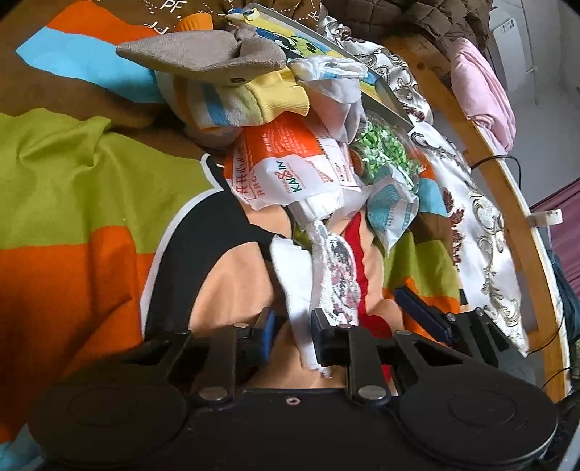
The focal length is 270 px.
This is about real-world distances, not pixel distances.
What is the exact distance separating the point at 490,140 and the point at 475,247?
11.94 inches

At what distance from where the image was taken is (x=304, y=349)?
144 mm

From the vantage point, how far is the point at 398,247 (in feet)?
1.058

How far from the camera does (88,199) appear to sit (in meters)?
0.096

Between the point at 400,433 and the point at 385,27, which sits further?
the point at 385,27

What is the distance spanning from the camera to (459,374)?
5.9 centimetres

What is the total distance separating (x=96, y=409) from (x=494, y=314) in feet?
1.539

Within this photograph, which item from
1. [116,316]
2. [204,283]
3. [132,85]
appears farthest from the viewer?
[132,85]

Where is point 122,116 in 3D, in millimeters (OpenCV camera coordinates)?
(-108, -83, 129)

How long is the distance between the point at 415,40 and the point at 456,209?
1.863 feet

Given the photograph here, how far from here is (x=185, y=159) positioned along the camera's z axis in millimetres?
152

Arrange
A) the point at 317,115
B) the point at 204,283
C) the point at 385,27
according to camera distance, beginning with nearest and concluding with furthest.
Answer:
the point at 204,283
the point at 317,115
the point at 385,27

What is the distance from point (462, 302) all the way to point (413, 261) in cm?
12.1

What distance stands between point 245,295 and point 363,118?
23.6cm

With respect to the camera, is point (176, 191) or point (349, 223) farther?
point (349, 223)

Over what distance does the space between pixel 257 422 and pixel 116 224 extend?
3.85 inches

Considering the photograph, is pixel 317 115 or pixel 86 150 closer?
pixel 86 150

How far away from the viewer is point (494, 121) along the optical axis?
0.471m

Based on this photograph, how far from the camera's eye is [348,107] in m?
0.179

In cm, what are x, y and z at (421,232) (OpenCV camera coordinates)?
(17.8, -2.1, 34.4)

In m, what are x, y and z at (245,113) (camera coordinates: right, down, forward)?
(-0.031, -0.085, 0.152)

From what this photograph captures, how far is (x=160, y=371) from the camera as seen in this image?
0.205ft

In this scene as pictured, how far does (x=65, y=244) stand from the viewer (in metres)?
0.084
